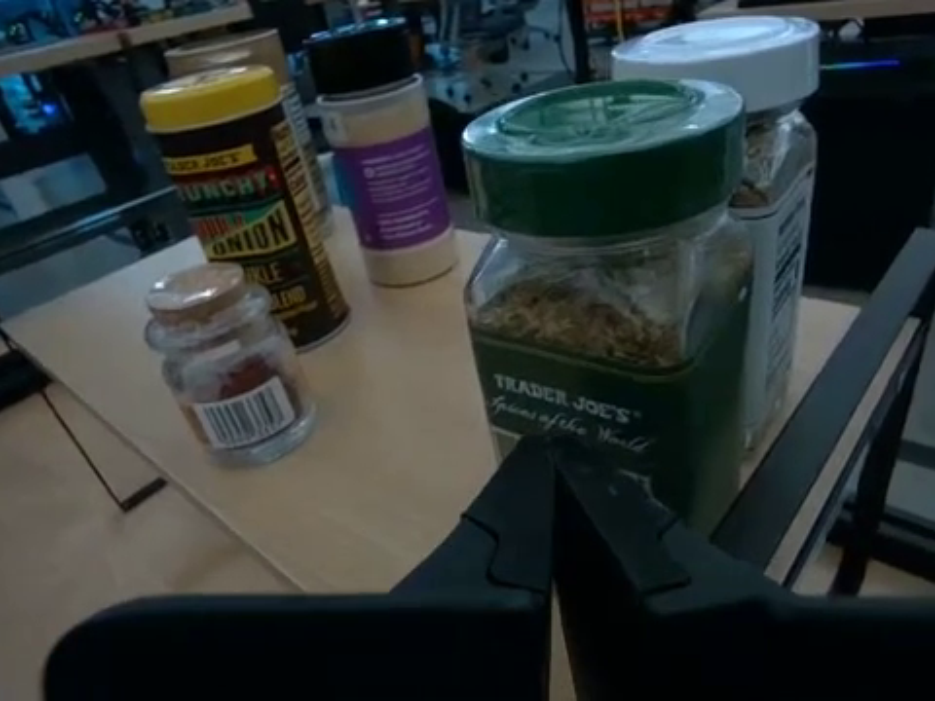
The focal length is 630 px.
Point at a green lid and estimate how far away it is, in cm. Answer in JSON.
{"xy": [602, 158], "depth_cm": 8.9}
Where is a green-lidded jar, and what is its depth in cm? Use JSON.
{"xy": [610, 279], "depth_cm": 10.0}
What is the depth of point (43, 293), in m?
2.537
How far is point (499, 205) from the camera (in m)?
0.101
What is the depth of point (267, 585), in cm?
35.2
